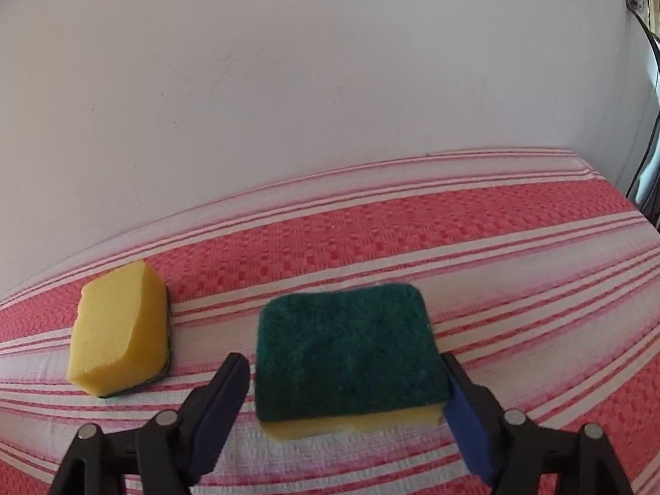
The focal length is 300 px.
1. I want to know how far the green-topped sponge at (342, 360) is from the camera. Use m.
0.100m
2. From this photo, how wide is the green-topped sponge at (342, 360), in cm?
6.4cm
